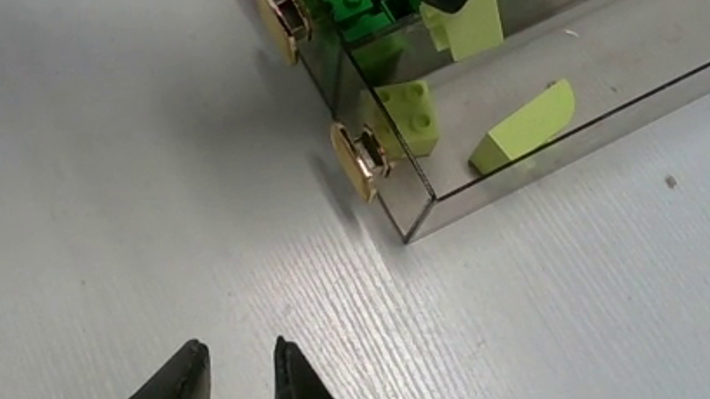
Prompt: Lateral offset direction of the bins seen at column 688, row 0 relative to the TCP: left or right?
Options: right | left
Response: right

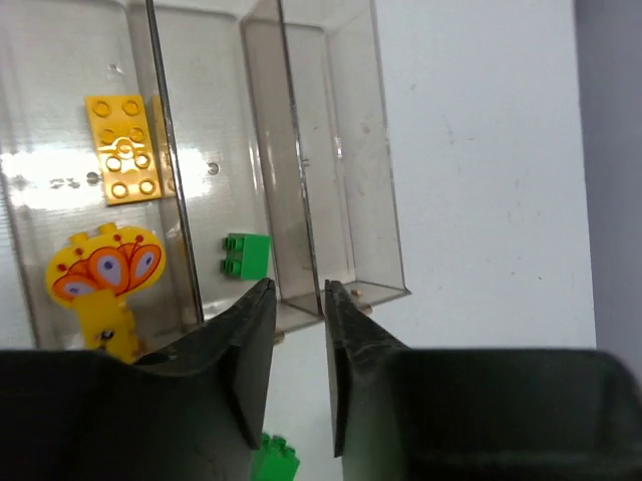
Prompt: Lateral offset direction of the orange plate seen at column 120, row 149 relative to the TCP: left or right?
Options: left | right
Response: left

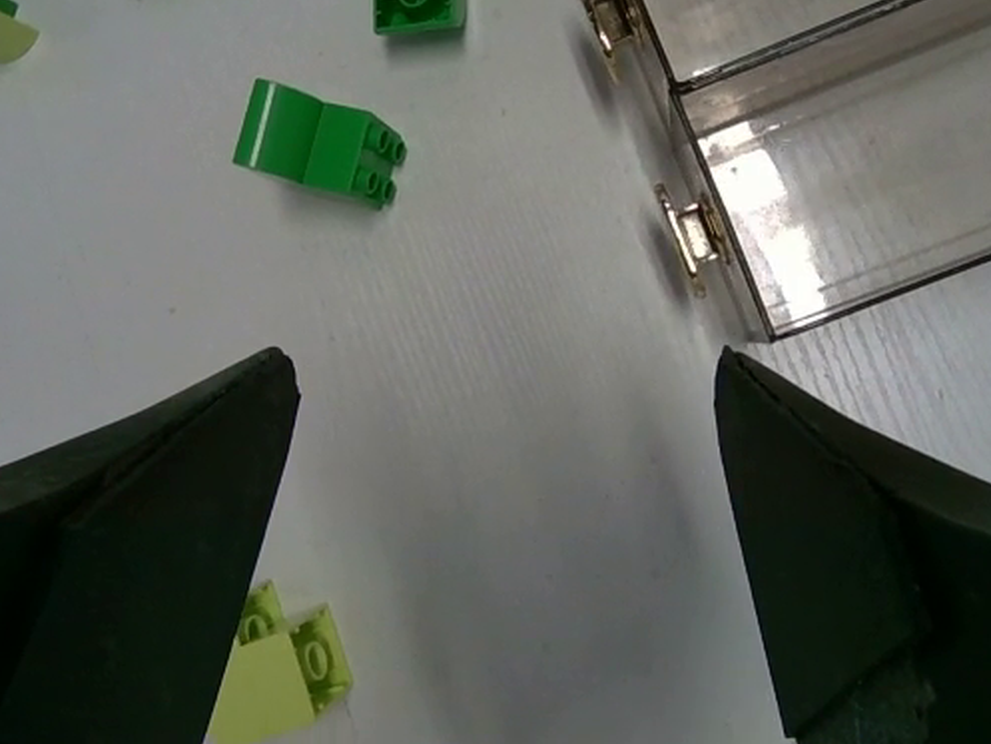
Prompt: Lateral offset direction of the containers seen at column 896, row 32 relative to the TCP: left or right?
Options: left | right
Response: right

